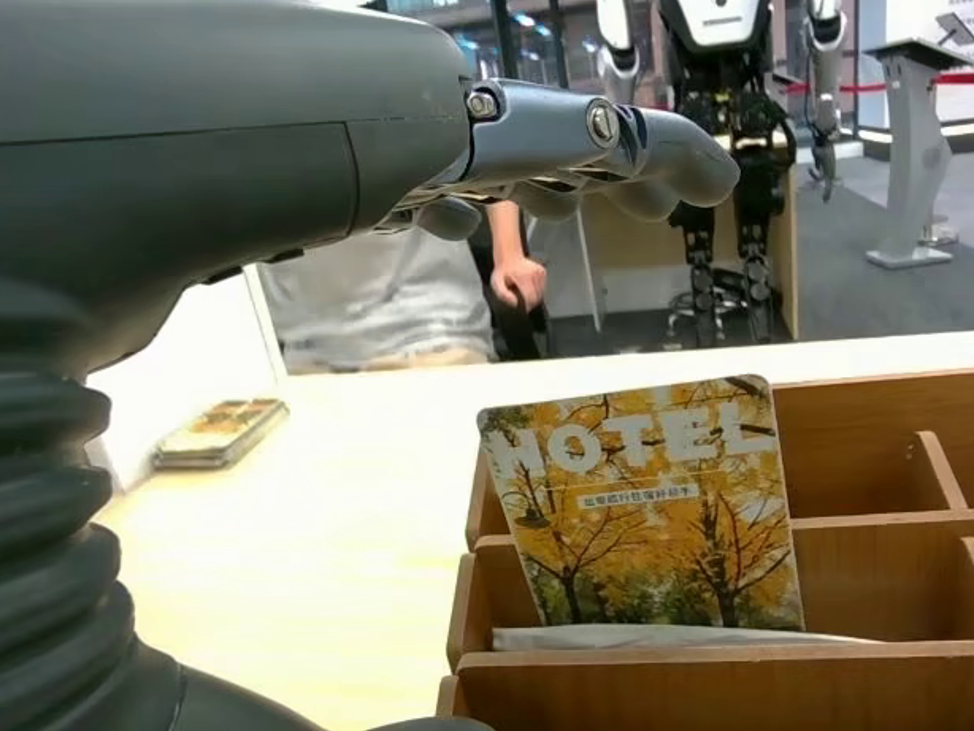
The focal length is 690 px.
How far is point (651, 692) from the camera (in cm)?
11.2
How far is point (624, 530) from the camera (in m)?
0.123
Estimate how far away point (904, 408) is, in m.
0.142
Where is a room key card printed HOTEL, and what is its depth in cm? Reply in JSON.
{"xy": [638, 478], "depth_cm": 11.8}
